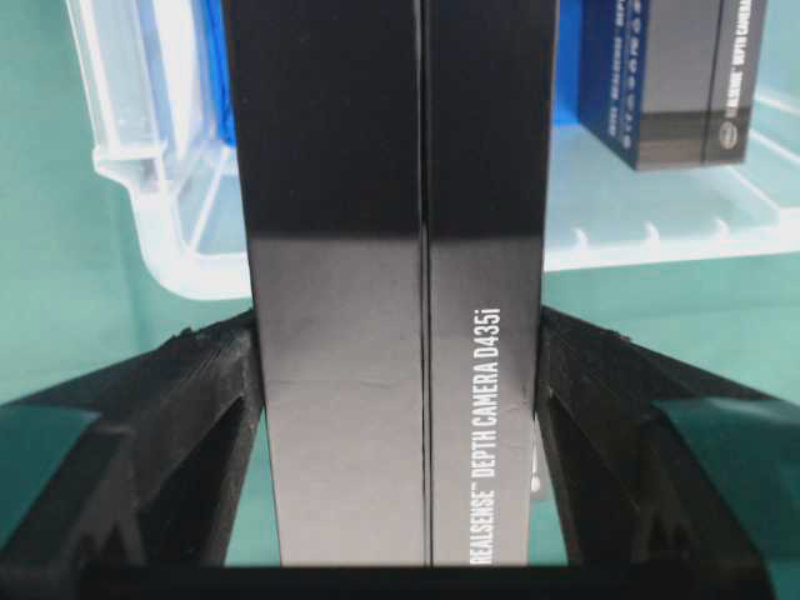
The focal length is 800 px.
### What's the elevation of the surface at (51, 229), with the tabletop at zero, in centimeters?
The surface at (51, 229) is 0.0 centimeters above the tabletop.

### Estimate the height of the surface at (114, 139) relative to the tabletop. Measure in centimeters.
Relative to the tabletop, the height of the surface at (114, 139) is 16.2 centimeters.

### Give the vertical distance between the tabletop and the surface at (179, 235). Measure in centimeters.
The surface at (179, 235) is 16.0 centimeters above the tabletop.

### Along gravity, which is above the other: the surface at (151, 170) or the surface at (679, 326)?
Of the surface at (151, 170) and the surface at (679, 326), the surface at (151, 170) is higher.

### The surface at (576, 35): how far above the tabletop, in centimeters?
Measured up from the tabletop, the surface at (576, 35) is at 2.3 centimeters.

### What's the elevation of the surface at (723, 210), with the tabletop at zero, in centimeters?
Measured up from the tabletop, the surface at (723, 210) is at 13.7 centimeters.

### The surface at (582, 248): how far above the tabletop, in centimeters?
Relative to the tabletop, the height of the surface at (582, 248) is 15.6 centimeters.

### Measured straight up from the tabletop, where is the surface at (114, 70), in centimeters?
The surface at (114, 70) is 16.2 centimeters above the tabletop.

